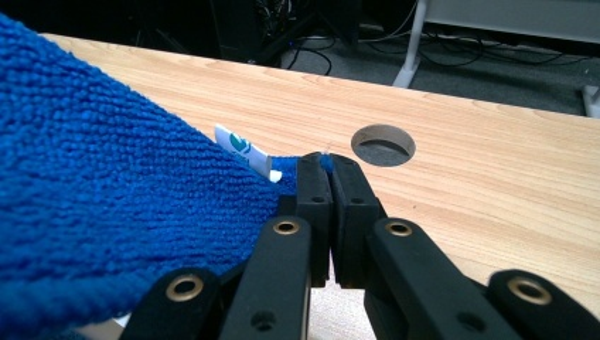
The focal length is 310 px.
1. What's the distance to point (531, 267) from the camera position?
17.2 centimeters from the camera.
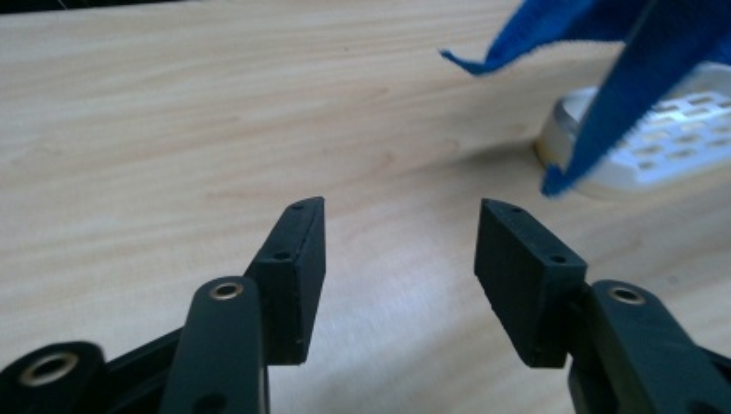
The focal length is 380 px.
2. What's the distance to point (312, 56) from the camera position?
27.7 centimeters from the camera.
